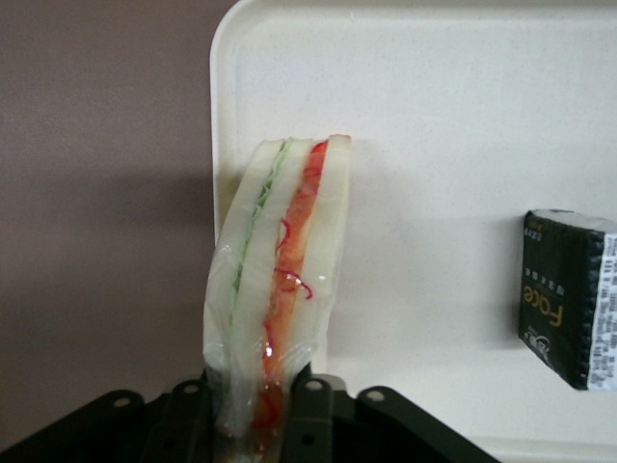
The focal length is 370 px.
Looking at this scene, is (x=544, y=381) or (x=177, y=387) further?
(x=544, y=381)

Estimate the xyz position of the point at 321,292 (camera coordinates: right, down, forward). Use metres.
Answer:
(0.004, 0.019, 0.129)

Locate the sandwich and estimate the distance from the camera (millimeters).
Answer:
(280, 290), 125 millimeters

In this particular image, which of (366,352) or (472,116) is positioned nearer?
(472,116)

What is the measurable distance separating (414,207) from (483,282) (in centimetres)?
5.8

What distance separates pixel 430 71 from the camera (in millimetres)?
188

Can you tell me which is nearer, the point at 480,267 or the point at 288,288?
the point at 288,288

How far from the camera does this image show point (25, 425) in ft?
0.827

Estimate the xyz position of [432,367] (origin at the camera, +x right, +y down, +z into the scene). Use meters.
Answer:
(0.072, 0.079, 0.223)

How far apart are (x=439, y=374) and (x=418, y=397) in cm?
2.0

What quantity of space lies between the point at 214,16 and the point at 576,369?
0.240 metres

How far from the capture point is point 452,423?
23.0cm

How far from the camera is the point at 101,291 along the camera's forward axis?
22.8cm

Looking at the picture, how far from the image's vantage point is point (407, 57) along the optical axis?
18.8cm

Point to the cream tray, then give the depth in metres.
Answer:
(434,115), 0.193 metres

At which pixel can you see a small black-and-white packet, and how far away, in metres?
(569, 294), 0.162 metres

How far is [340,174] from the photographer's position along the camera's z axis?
16.3cm

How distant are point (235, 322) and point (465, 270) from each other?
0.141 m

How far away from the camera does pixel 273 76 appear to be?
0.194m

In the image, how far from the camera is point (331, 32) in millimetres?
188
